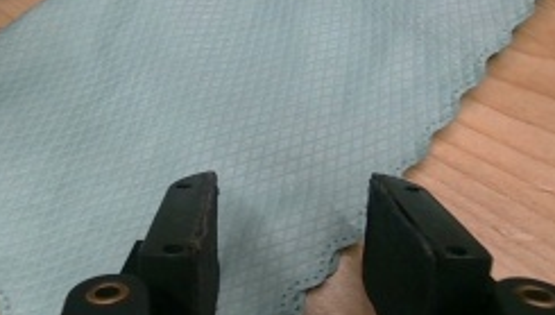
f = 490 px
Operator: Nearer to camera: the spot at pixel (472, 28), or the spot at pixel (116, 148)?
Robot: the spot at pixel (116, 148)
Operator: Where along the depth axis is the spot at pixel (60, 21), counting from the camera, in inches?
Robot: ~6.1 inches
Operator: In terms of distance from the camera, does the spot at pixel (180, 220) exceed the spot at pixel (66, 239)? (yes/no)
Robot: no
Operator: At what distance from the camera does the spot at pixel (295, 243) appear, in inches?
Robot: ~4.4 inches
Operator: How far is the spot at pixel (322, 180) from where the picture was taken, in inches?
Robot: ~4.3 inches
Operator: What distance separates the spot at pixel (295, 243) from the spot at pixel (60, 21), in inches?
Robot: ~4.1 inches
